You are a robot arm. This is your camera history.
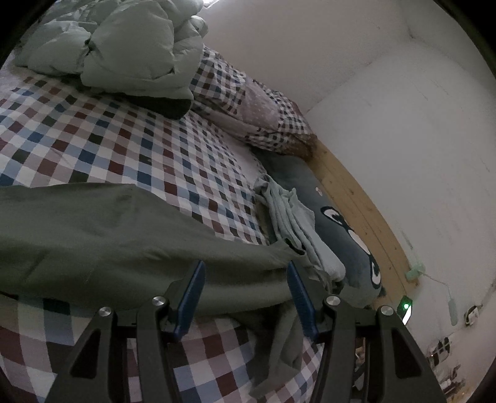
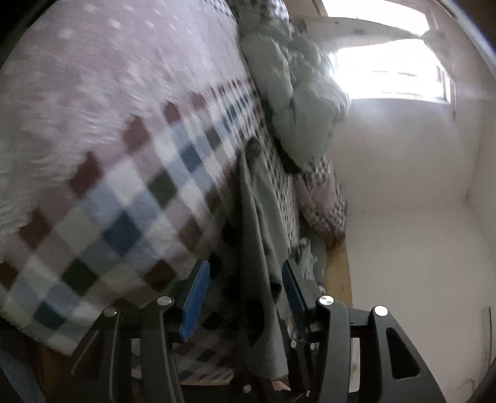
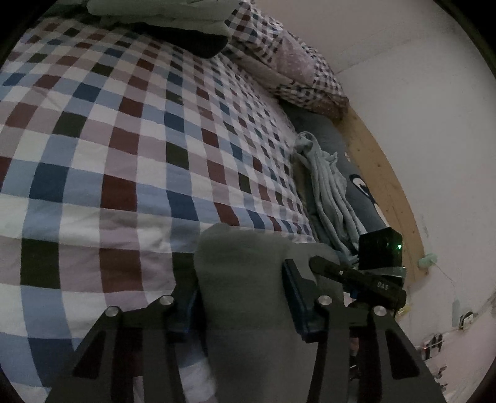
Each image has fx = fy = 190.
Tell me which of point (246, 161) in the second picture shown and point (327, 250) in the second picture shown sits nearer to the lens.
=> point (246, 161) in the second picture shown
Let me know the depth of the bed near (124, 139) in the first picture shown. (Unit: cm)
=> about 27.3 cm
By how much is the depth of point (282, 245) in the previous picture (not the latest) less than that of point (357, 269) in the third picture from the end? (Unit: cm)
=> 25.5 cm
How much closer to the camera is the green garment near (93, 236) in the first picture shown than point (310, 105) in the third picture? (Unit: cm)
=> 67.4 cm
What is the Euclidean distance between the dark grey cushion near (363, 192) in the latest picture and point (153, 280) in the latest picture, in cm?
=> about 82.7 cm
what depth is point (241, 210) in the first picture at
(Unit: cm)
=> about 49.3 cm
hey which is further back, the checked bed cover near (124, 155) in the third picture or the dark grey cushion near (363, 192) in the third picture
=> the dark grey cushion
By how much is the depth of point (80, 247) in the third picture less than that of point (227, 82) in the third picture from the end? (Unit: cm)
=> 57.4 cm
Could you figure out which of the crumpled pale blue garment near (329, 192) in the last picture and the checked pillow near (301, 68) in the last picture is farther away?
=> the checked pillow
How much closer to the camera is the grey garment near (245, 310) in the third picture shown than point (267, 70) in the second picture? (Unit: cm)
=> 35.8 cm
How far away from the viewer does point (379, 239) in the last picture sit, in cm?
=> about 23.1 cm
